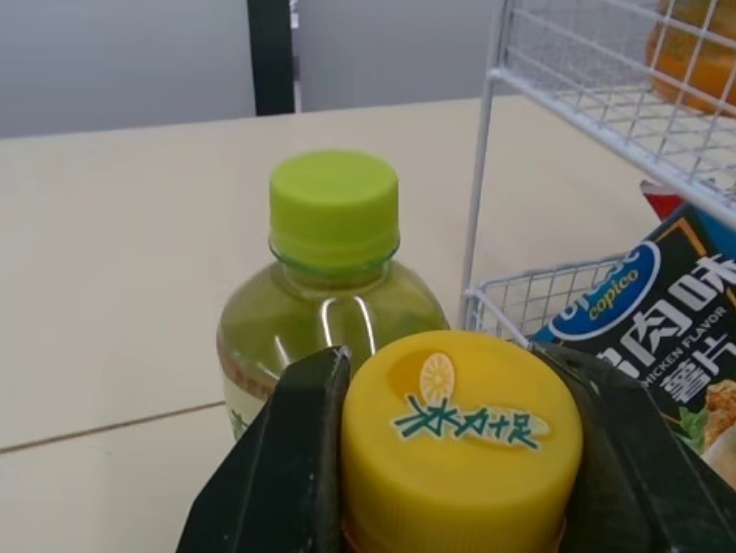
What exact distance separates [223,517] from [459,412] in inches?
1.27

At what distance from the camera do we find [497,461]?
0.071 metres

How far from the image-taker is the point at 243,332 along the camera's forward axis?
5.54 inches

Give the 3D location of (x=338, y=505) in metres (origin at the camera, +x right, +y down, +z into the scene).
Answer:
(-0.004, 0.029, 0.077)

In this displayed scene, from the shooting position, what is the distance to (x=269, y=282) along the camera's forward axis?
14.0cm

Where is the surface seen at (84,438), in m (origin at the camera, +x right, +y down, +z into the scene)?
(-0.127, 0.073, 0.275)

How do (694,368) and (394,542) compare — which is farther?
(694,368)

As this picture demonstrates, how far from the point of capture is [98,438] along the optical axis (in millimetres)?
275

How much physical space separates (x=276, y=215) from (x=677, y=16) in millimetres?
131

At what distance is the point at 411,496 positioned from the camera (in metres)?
0.068

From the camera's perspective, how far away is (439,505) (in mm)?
67

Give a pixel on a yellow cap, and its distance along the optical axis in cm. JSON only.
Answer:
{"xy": [461, 444], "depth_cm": 7.4}

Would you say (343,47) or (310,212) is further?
(343,47)

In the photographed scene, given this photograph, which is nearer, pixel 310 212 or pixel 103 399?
pixel 310 212

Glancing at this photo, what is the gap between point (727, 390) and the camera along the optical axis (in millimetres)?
181

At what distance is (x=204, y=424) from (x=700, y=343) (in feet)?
0.688

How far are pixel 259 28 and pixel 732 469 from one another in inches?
26.75

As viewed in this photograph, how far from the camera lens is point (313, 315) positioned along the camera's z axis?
0.438ft
